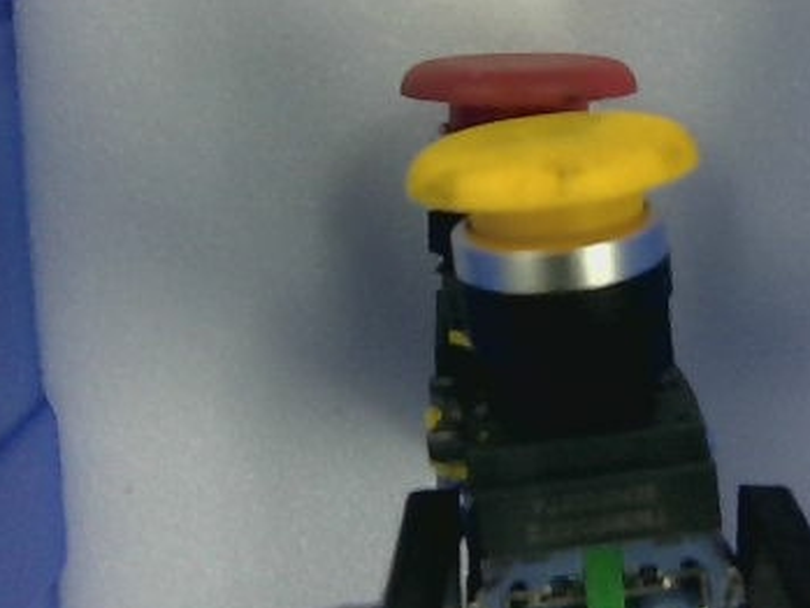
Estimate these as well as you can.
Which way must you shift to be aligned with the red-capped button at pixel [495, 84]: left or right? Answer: left
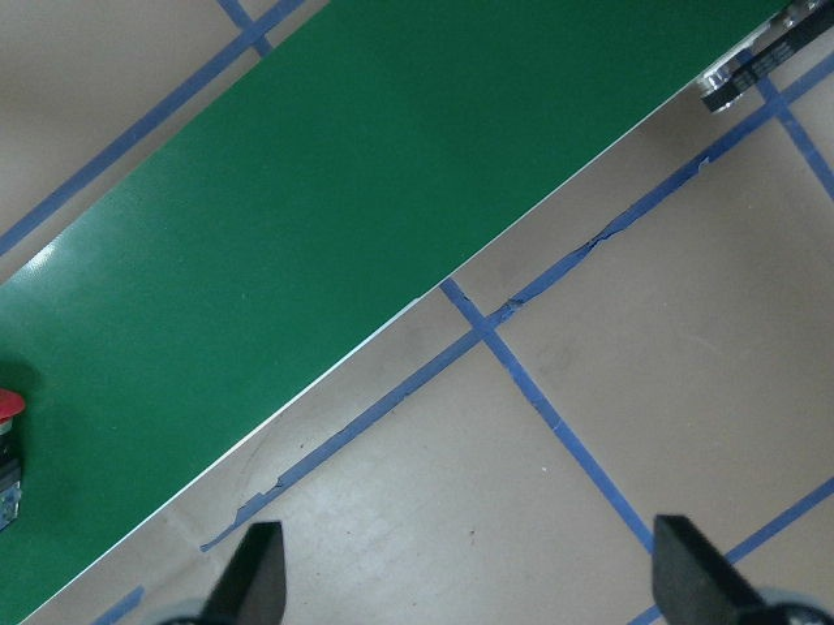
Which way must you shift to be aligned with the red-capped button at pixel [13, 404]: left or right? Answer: left
